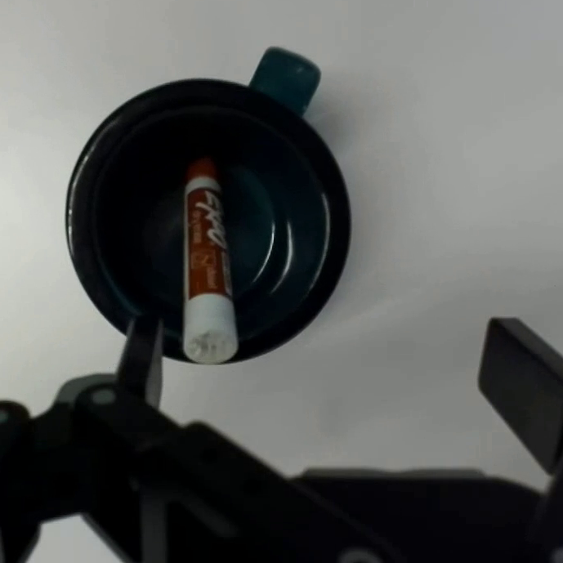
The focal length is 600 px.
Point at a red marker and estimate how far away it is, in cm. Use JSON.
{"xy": [207, 243], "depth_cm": 20.9}
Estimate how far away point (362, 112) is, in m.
0.312
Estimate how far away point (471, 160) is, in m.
0.317
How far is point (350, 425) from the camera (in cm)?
31.5
